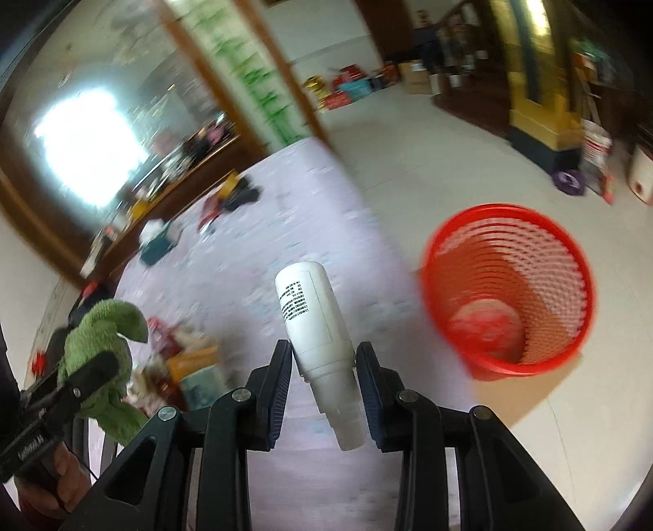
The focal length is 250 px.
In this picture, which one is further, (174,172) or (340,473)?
(174,172)

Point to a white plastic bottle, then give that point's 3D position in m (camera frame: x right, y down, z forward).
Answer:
(314, 318), at (-0.003, 0.015, 0.106)

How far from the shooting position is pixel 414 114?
6.899 ft

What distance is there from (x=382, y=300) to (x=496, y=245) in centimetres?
18.1

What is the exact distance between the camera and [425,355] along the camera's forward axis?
0.216 meters

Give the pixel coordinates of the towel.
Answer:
(102, 339)

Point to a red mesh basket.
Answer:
[510,294]

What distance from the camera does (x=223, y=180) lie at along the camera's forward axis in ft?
2.956

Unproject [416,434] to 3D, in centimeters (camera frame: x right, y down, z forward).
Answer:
(2.6, 4.1, 5.5)

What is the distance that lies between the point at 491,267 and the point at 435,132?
6.891ft

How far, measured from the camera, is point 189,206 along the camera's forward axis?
0.905 meters

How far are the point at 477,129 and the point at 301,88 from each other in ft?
5.922

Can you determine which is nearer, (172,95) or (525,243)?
(525,243)

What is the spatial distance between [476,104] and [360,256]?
2556 millimetres

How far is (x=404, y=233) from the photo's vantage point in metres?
1.301

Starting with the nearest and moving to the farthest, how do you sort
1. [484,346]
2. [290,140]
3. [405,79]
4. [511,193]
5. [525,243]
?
1. [525,243]
2. [484,346]
3. [290,140]
4. [511,193]
5. [405,79]

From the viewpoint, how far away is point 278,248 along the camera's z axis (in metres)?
0.412

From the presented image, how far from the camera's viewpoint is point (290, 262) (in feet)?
1.236

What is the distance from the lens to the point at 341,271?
32.3cm

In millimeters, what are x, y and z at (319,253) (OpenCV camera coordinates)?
(-3, -43, 360)
